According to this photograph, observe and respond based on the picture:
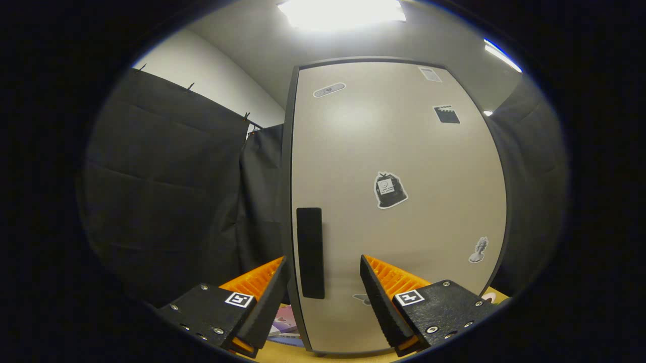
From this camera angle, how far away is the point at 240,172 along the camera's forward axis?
3.605 feet

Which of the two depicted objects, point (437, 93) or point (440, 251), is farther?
point (437, 93)

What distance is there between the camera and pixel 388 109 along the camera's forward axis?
222mm

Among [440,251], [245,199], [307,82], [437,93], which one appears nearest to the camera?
[440,251]

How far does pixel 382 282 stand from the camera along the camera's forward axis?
3.82 inches

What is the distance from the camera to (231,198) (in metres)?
1.022

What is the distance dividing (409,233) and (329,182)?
0.445ft

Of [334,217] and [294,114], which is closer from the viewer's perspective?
[334,217]

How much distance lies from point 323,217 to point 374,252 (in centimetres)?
9.0

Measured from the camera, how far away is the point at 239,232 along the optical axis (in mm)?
913

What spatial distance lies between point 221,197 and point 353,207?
1160mm

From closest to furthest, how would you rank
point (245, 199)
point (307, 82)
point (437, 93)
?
point (437, 93), point (307, 82), point (245, 199)

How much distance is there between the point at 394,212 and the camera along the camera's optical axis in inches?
7.62

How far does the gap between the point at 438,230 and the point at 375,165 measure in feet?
0.450

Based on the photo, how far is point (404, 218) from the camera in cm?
18.9

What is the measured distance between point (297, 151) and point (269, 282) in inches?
8.21

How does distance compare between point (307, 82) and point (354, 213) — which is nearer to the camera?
point (354, 213)

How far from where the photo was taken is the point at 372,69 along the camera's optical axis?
246 mm

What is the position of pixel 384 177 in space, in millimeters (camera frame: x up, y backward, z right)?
(11, -206, 82)

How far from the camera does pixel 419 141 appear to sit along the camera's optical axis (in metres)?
0.201

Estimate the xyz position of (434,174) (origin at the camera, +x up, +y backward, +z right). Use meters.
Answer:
(0.018, -0.188, 0.154)

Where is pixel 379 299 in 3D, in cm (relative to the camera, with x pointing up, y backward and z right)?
(-8.8, -7.8, 3.8)
